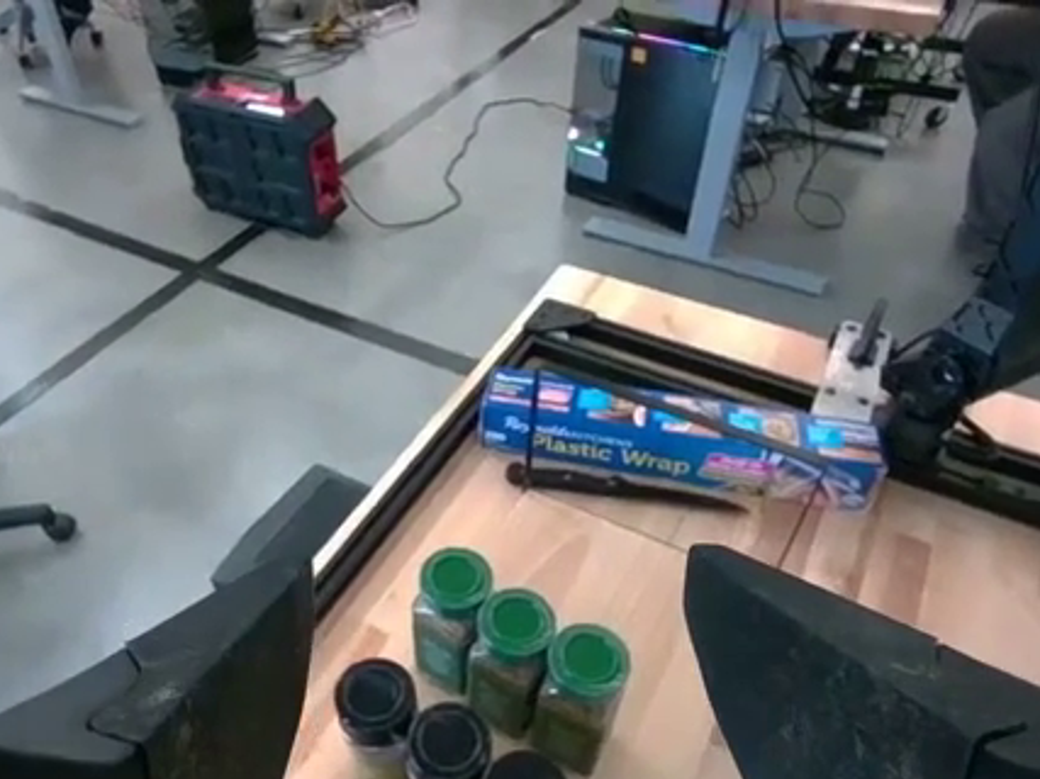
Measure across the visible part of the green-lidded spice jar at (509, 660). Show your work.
Real size ≈ 4.4 cm
Edge pixels: (470, 652), (543, 668)
Size in the image = √((543 - 470)² + (668 - 652)²) = 75 px
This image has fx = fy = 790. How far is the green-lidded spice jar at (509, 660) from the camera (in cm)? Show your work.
Depth = focal length · real size / size in the image = 790 · 4.4 / 75 = 46.3 cm
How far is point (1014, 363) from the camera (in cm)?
61.0
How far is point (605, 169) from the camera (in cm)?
260.0
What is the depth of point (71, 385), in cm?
207.5
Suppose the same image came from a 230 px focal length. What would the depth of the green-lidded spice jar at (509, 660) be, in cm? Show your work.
Depth = focal length · real size / size in the image = 230 · 4.4 / 75 = 13.5 cm
